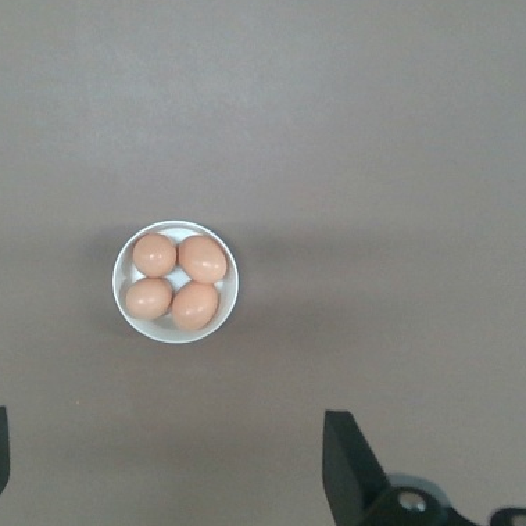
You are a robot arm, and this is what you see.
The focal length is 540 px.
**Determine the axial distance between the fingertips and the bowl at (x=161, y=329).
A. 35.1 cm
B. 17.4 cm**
A

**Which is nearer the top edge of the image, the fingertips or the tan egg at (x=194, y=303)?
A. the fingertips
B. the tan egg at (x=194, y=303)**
B

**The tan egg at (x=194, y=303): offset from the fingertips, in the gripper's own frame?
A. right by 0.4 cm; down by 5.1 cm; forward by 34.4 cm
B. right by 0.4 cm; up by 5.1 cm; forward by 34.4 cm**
A

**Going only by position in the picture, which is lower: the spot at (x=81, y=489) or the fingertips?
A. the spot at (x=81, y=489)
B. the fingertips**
A

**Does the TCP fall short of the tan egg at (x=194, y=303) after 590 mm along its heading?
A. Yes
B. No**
B

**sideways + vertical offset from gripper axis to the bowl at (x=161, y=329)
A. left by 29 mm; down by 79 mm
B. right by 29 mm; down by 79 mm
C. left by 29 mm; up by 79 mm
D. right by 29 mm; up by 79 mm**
A

